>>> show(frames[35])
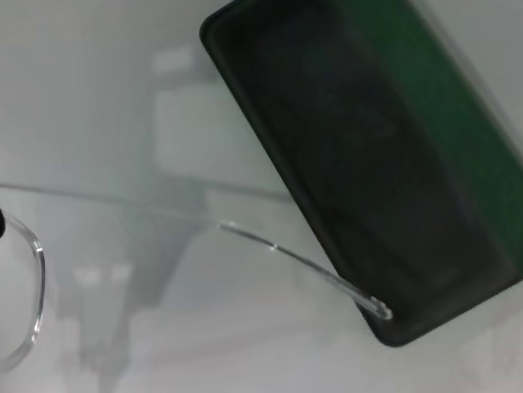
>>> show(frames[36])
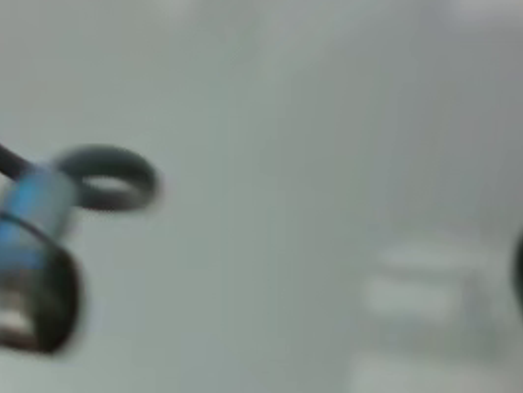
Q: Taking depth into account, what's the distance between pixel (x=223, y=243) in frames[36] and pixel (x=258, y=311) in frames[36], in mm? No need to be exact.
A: 19
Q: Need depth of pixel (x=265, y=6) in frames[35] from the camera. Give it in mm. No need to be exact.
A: 303
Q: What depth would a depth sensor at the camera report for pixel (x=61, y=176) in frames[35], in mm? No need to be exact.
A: 321
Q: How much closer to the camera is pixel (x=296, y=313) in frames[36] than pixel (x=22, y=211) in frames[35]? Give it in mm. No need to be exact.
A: 50
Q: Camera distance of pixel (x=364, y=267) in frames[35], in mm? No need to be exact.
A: 280
